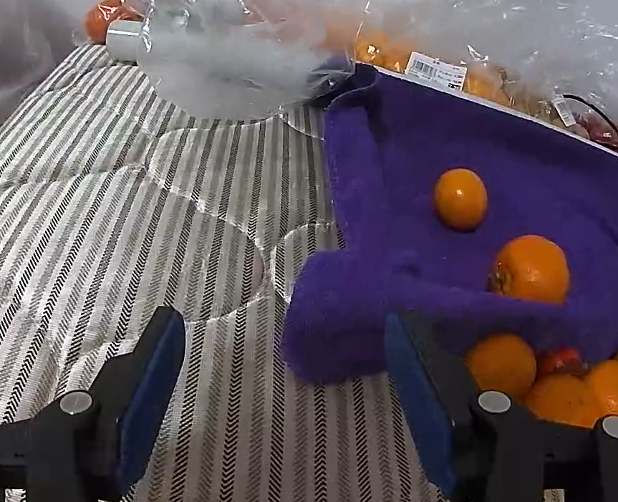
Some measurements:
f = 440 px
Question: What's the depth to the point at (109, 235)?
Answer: Roughly 18.9 centimeters

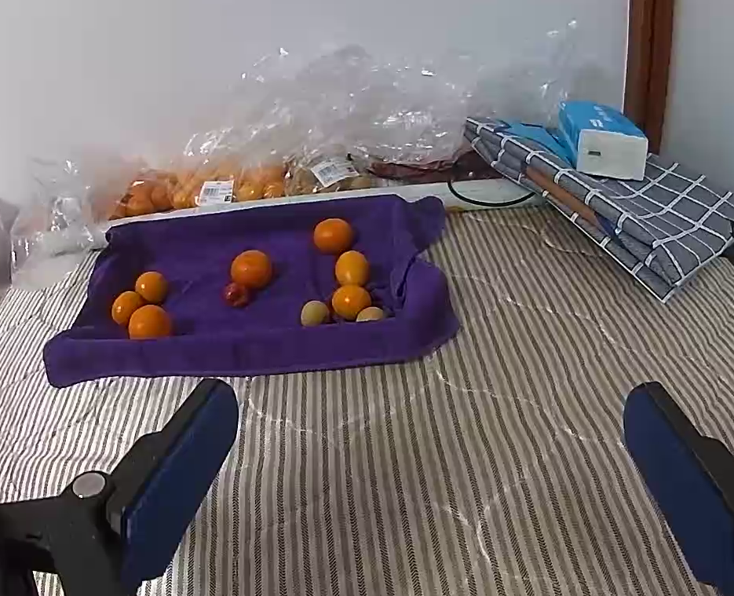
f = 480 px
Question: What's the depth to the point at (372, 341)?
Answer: Roughly 37.7 centimeters

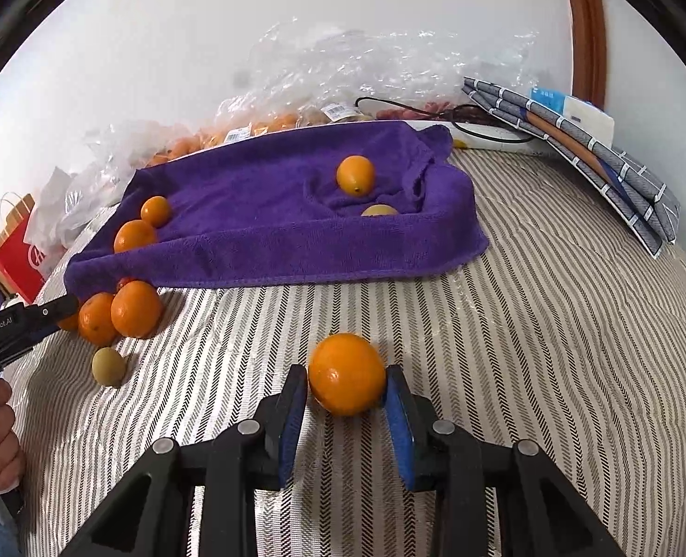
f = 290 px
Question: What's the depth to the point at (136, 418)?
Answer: Roughly 11.6 centimeters

